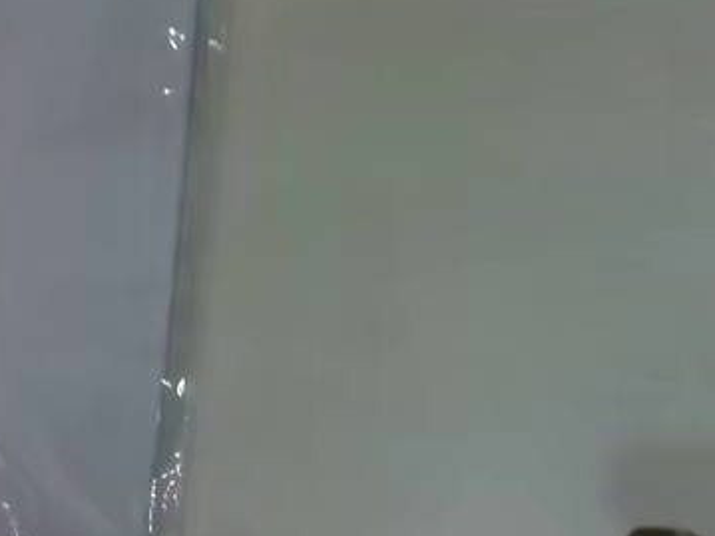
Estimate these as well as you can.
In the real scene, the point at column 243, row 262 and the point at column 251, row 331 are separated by 24 millimetres, point to point.
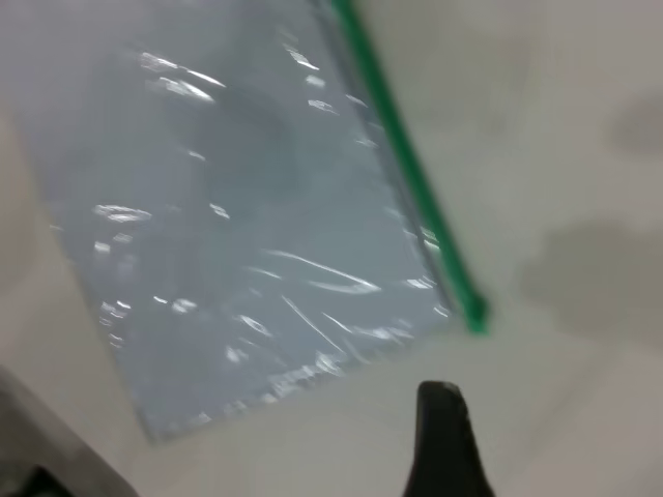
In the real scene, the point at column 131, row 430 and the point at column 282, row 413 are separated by 115 millimetres, point to point.
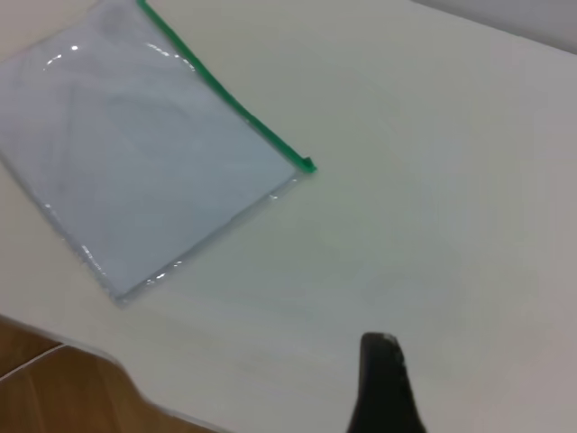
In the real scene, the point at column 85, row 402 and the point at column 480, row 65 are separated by 858 millimetres, point to point.
